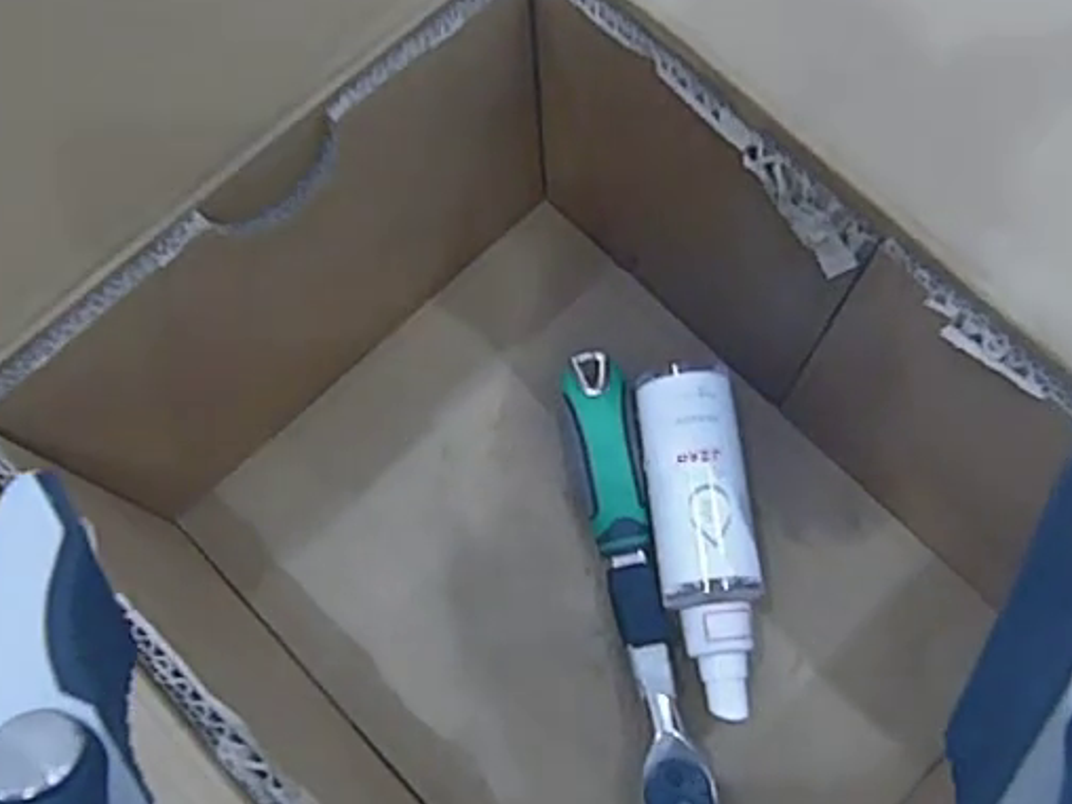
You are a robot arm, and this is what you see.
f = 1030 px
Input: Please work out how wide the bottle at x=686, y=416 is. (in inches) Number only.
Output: 1.5
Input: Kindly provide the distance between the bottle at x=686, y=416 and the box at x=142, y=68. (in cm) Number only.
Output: 21.7
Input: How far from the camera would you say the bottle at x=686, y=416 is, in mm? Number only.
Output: 389
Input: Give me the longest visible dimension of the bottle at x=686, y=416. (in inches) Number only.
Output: 5.2
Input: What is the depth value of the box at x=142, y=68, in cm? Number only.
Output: 27.6
